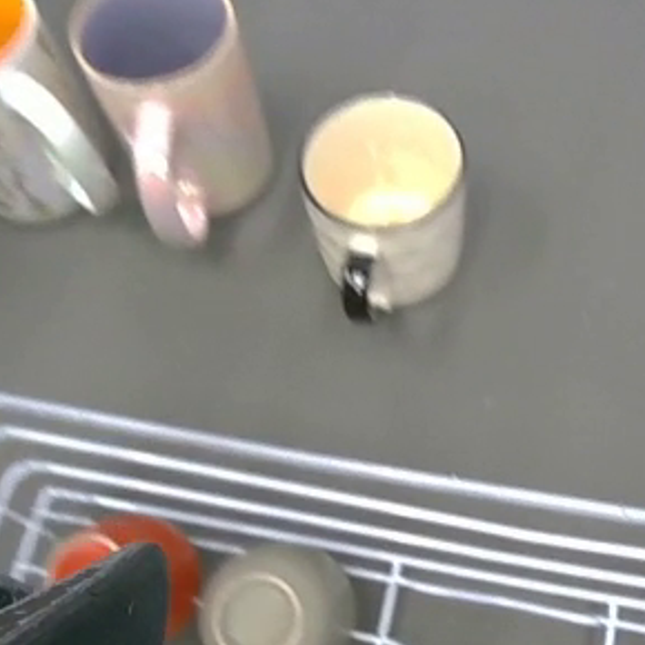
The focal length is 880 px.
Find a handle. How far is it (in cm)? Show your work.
Location: (78, 163)
Edges: (12, 71), (108, 208)
Apparent size = sqrt((108 - 12)^2 + (208 - 71)^2) = 167 px
Real size ≈ 9.2 cm
Distance = focal length * real size / apparent size = 880 * 9.2 / 167 = 48.5 cm
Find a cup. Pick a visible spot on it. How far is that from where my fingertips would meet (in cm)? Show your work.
Where the fingertips would meet: at (424, 561), depth ≈ 14.9 cm
Cup: at (159, 45), depth ≈ 49.0 cm
Ahead = object depth - fingertip depth = 49.0 - 14.9 = 34.1 cm
Right of the fingertips ≈ -15.9 cm
Down from the fingertips ≈ -24.5 cm
Straight-line distance = sqrt(ahead^2 + right^2 + down^2) = sqrt(34.1^2 + (-15.9)^2 + (-24.5)^2) = 44.9 cm
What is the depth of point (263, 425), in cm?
49.4
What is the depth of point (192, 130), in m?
0.471
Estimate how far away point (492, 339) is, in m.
0.514
